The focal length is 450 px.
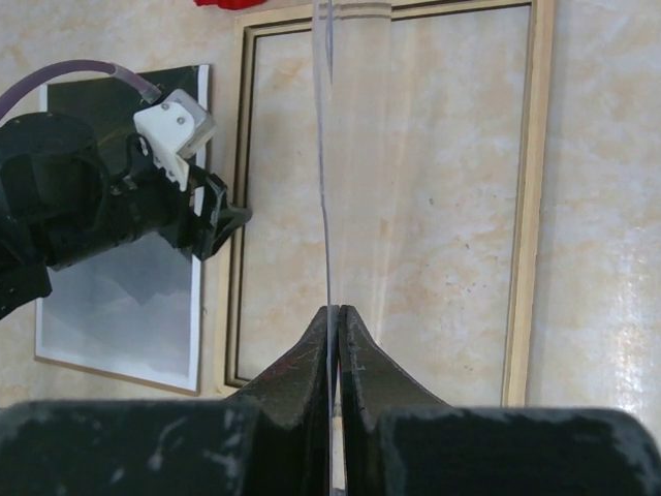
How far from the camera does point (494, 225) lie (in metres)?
0.41

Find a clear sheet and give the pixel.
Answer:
(356, 155)

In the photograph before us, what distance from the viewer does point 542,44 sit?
1.298ft

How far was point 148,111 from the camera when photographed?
368 mm

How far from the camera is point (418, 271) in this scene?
0.44 m

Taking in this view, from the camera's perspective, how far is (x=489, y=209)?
41.7 centimetres

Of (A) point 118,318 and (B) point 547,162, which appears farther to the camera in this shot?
(A) point 118,318

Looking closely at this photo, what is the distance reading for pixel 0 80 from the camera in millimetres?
707

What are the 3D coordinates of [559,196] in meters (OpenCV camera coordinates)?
(0.206, -0.046, 0.392)

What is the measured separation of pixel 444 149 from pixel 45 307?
606mm

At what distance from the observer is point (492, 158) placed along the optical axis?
416mm

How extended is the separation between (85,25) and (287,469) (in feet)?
2.46

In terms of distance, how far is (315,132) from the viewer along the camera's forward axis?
0.49m

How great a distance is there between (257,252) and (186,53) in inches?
10.53

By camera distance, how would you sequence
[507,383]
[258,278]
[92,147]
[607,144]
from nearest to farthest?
[92,147] < [607,144] < [507,383] < [258,278]

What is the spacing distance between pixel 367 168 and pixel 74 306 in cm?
46.4

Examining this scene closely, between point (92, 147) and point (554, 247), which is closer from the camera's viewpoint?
point (92, 147)

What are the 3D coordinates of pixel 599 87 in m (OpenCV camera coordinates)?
(0.236, -0.141, 0.378)
